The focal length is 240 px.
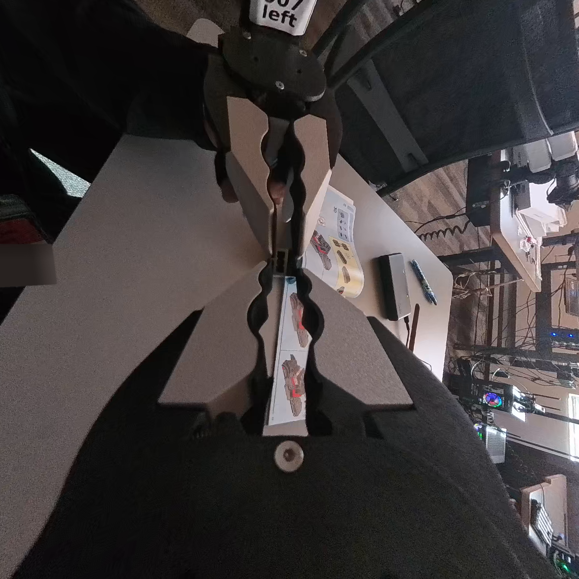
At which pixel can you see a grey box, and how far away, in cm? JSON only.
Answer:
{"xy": [394, 286], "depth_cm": 46.5}

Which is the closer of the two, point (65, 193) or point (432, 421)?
point (432, 421)

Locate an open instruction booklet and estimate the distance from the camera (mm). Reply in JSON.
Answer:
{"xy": [341, 260], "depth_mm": 369}

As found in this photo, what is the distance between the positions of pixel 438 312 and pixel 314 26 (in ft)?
6.804

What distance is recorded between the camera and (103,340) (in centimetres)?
22.0

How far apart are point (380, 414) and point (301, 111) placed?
0.615 feet

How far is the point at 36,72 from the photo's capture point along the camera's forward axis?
192 millimetres

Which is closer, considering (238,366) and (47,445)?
(238,366)

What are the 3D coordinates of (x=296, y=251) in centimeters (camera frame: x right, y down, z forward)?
(0.4, -2.3, 14.5)

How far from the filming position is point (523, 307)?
276.2 centimetres

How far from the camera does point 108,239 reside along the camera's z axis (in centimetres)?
22.7

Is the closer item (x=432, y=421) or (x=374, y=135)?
(x=432, y=421)

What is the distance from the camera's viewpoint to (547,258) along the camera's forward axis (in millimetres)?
2829

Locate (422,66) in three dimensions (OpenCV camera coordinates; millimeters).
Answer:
(352, -592, 646)

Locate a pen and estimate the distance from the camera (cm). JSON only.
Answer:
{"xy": [423, 281], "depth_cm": 56.5}

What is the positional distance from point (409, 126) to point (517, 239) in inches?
29.76

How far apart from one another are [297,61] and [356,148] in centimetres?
92.1

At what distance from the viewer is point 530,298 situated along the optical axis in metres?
2.791

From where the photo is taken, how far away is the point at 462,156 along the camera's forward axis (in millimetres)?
808

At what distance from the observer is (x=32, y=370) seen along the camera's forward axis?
0.631 feet
